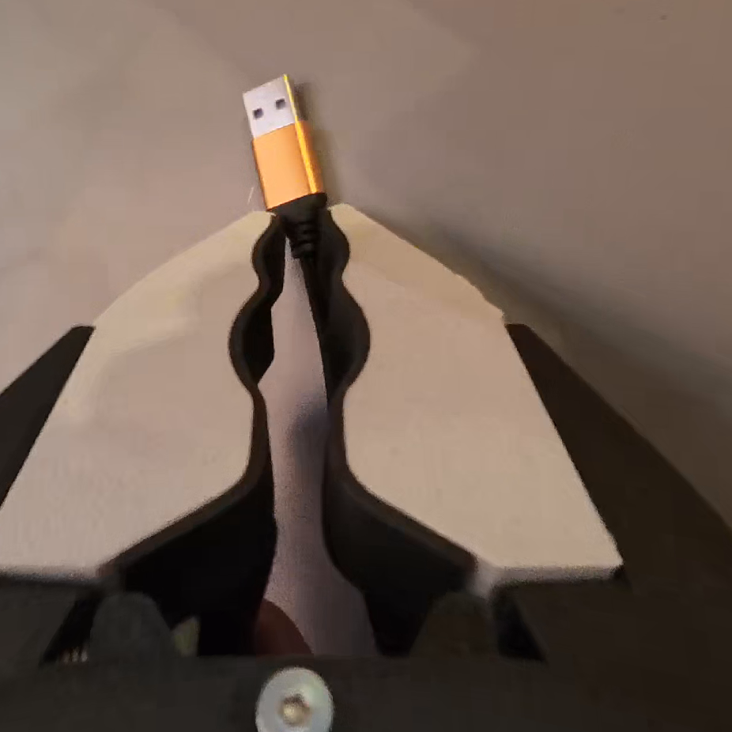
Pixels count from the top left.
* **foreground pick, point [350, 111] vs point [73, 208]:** Point [350, 111]
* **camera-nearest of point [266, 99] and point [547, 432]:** Point [547, 432]
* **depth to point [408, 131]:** 136mm
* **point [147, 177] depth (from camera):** 156mm
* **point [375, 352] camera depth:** 90mm
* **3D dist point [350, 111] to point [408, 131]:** 15mm
